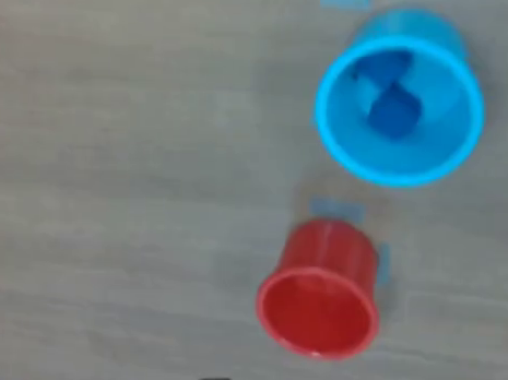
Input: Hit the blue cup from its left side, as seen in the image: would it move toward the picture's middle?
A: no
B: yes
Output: A
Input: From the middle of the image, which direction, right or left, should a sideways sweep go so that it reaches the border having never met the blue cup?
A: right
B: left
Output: B
